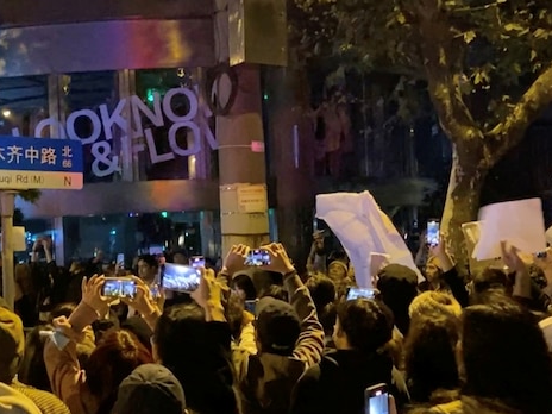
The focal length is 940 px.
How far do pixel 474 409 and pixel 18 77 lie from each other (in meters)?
19.2

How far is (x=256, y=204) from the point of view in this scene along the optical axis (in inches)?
415

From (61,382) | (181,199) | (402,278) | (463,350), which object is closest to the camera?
(463,350)

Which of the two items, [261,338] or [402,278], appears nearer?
[261,338]

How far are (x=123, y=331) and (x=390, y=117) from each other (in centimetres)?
1980

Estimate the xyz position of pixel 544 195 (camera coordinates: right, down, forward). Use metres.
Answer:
(7.42, -0.30, 27.00)

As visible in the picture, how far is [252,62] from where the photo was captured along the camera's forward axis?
404 inches

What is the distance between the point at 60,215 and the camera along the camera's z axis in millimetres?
20892

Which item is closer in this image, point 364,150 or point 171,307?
point 171,307

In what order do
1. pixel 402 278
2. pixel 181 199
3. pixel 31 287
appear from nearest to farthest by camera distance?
pixel 402 278 < pixel 31 287 < pixel 181 199

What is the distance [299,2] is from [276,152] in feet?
23.9

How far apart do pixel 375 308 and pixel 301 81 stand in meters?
17.9

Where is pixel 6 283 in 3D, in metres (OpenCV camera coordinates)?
(-2.16, 0.62, 7.39)

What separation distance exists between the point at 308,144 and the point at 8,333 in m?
18.7

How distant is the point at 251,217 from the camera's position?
34.6 feet

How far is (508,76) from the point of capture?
607 inches

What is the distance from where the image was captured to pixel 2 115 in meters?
21.4

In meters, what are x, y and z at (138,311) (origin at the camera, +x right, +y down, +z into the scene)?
(-0.79, 0.60, 5.36)

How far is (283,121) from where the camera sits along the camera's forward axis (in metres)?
22.0

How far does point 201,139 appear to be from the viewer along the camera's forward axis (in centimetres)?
2079

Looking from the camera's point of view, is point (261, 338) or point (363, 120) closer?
point (261, 338)

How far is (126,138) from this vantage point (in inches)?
818

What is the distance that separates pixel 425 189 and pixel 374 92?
3.08 m
